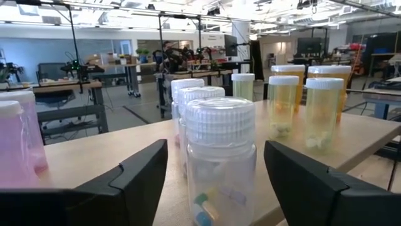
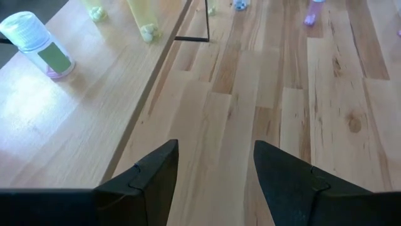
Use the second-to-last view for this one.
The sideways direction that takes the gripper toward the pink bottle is left.
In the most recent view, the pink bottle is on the left.
